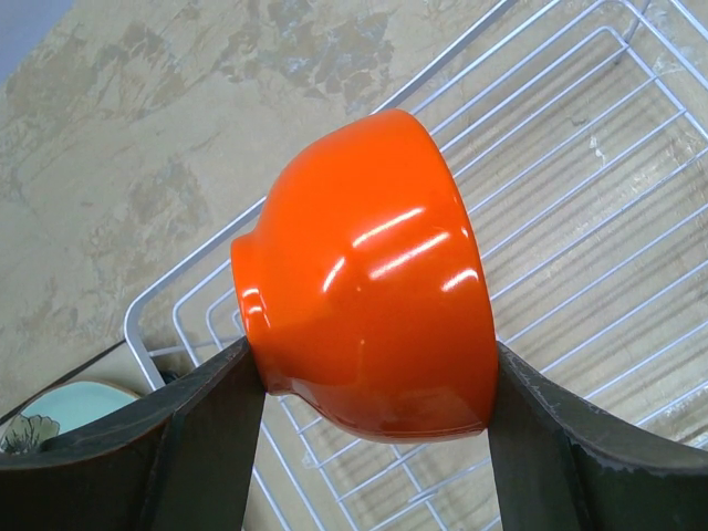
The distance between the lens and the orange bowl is 11.2 centimetres.
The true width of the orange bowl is 6.4 centimetres.
